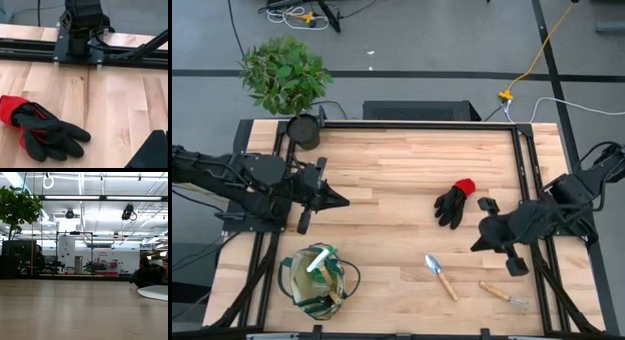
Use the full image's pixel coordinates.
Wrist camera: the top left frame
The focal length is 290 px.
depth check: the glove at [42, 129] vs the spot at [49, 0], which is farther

the spot at [49, 0]

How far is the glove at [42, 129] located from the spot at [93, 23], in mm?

roughly 311 mm

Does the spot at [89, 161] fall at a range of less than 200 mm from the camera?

nope

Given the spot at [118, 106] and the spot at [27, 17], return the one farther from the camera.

the spot at [27, 17]

